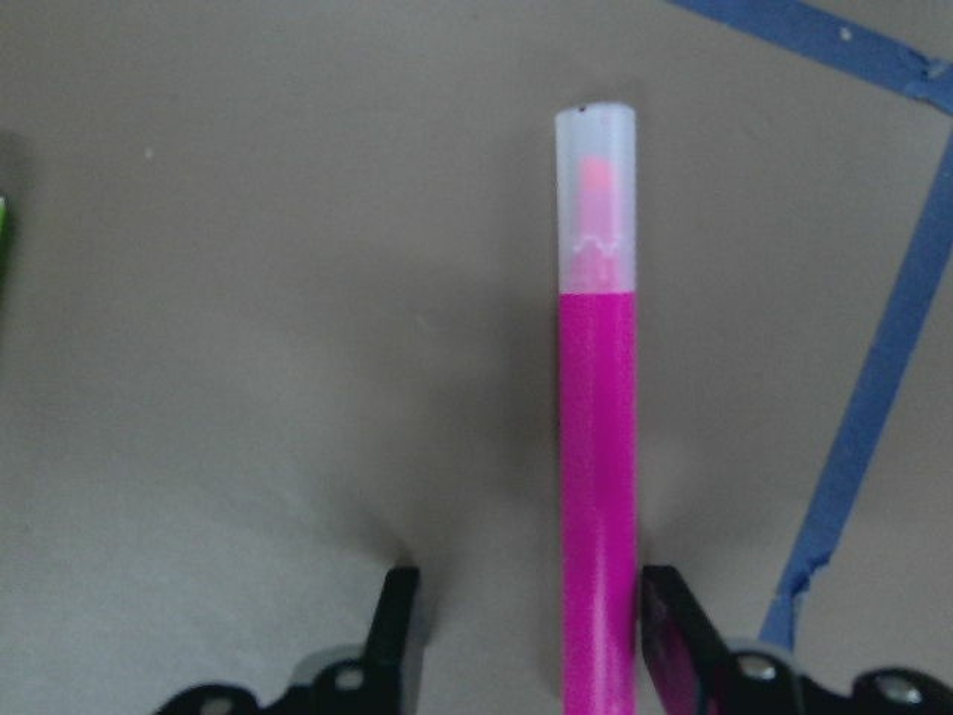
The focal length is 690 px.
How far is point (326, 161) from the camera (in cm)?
14.0
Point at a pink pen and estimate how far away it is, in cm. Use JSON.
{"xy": [593, 133], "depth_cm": 13.7}
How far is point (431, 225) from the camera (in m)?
0.14
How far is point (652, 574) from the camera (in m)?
0.15
